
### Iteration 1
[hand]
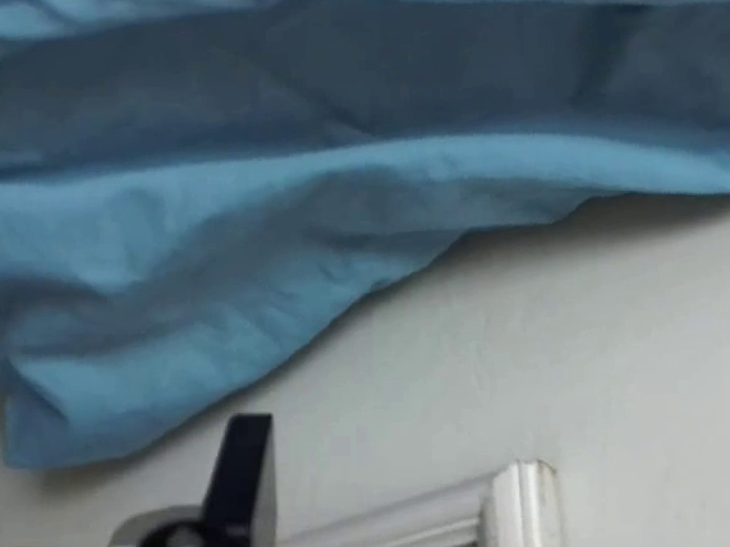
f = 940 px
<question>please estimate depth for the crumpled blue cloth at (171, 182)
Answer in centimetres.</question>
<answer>Approximately 38.9 cm</answer>
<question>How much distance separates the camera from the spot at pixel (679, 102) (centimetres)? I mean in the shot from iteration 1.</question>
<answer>Approximately 34.8 cm</answer>
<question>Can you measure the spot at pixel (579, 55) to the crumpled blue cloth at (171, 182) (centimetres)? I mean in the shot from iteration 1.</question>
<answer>Approximately 16.9 cm</answer>

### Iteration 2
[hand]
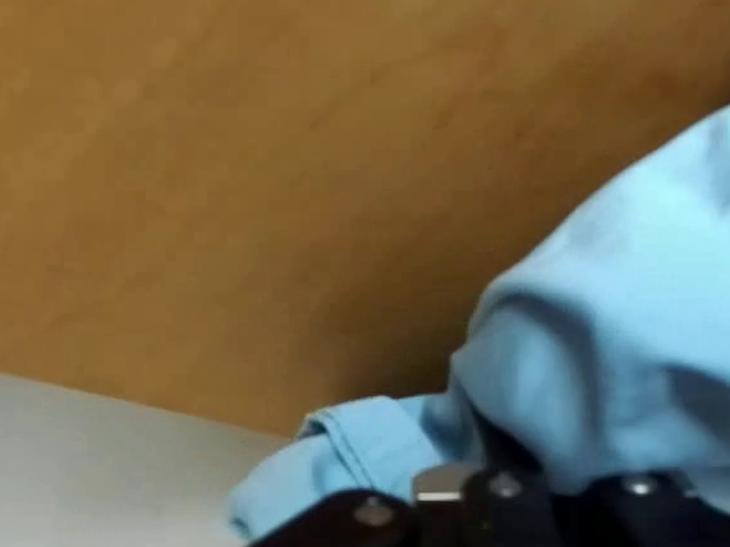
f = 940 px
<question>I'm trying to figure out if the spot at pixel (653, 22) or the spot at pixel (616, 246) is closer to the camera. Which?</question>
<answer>The spot at pixel (616, 246)</answer>
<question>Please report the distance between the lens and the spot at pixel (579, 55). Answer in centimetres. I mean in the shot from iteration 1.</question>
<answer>Approximately 34.9 cm</answer>
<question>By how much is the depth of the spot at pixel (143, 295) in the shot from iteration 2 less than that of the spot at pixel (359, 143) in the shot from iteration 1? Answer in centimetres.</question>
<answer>16.5 cm</answer>
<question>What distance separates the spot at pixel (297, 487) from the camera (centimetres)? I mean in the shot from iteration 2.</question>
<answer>Approximately 16.0 cm</answer>
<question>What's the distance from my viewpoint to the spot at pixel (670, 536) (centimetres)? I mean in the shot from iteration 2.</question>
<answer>Approximately 11.3 cm</answer>
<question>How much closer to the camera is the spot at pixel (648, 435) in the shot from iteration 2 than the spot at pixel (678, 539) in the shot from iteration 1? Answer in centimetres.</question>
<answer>19.4 cm</answer>
